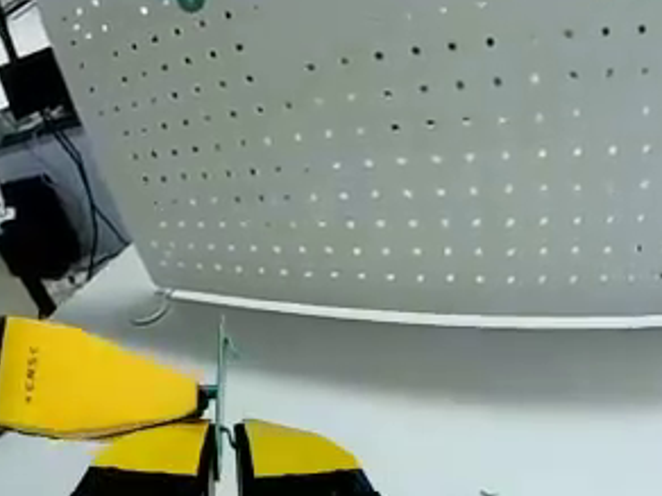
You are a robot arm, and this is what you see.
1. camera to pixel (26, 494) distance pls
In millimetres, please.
309mm
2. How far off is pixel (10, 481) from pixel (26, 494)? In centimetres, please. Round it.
3cm
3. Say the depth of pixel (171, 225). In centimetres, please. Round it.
47cm
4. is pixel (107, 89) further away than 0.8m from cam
no
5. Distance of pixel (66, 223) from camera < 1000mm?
no
